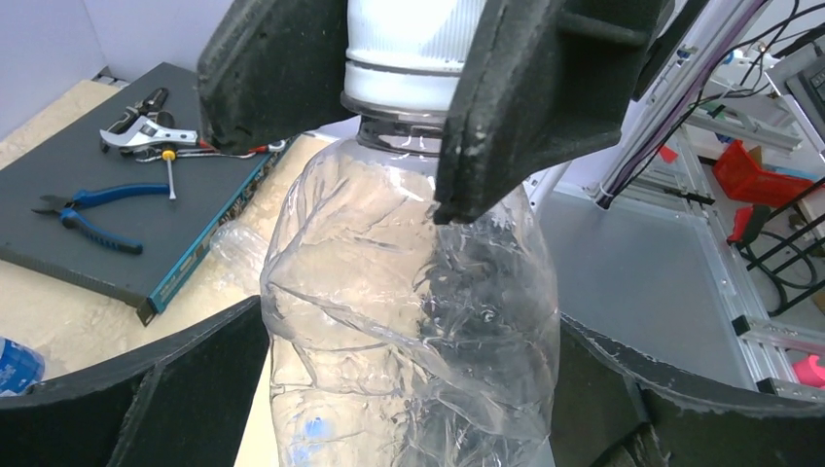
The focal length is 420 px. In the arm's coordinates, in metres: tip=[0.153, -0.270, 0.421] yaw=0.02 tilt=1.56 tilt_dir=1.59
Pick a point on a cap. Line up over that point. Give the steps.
Cap: at (411, 34)
Going straight down, the gripper lands at: (397, 304)
Error right in the picture ≈ -0.012 m, ignoring height (the point only appears right of the landing spot because of the viewpoint)
Error up in the picture ≈ -0.001 m
Picture right, in the arm's axes = (cos(yaw), sin(yaw)) = (cos(0.02), sin(0.02)) = (1.000, 0.020)
Picture up, in the arm's axes = (-sin(yaw), cos(yaw)) = (-0.020, 1.000)
Move = error right × picture right + error up × picture up = -0.012 × (1.000, 0.020) + (-0.001) × (-0.020, 1.000) = (-0.012, -0.001) m
Goal = tip + move = (0.153, -0.270) + (-0.012, -0.001) = (0.141, -0.271) m
Distance to move = √((-0.012)² + (-0.001)²) = 0.012 m
Lined up before the move (within 0.02 m)? 0.012 < 0.02, so yes
